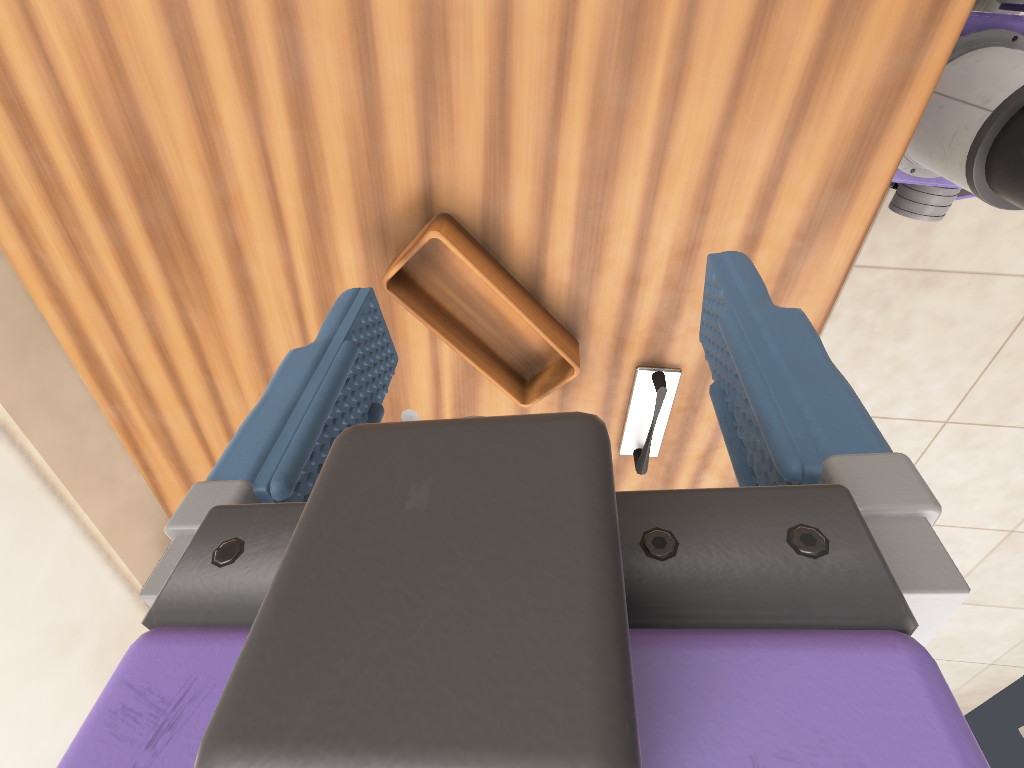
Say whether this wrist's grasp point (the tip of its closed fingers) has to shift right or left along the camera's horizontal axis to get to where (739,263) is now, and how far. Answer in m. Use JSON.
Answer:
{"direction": "right", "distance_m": 0.050}

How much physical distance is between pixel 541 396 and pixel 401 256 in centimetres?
21.6

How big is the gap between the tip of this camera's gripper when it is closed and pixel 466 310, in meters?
0.442

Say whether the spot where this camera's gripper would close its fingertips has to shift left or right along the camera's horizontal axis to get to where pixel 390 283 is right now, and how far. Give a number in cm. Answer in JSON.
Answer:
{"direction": "left", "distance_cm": 13.2}

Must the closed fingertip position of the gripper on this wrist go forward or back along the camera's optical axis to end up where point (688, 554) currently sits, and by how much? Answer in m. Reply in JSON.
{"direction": "back", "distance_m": 0.091}

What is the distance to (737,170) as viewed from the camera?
18.90 inches

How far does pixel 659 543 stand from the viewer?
66mm

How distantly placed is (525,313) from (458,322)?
9.7 centimetres

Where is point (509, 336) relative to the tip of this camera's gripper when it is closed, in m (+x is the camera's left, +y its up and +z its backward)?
(0.011, 0.034, -0.451)

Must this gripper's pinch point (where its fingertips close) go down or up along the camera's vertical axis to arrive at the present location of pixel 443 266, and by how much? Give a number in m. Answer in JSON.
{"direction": "up", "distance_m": 0.104}

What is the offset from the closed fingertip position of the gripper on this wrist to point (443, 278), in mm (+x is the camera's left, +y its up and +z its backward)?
(82, 93, -411)

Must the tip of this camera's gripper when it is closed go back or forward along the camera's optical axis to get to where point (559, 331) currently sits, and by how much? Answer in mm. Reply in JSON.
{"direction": "forward", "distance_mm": 420}

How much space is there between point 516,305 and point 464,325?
9.4 centimetres

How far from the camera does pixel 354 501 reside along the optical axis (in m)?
0.051

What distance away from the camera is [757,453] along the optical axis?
106 millimetres

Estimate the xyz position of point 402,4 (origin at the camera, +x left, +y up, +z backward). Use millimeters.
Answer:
(89, 308, -422)

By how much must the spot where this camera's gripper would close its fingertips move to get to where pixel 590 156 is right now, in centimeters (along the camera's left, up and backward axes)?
(-6.5, 18.9, -32.6)

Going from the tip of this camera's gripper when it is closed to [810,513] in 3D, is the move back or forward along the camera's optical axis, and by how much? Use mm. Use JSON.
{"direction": "back", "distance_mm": 90}

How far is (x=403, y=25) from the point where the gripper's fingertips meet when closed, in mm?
400

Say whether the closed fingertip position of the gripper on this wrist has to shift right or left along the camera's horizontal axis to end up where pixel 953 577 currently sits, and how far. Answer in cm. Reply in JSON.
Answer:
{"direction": "right", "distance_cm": 5.0}
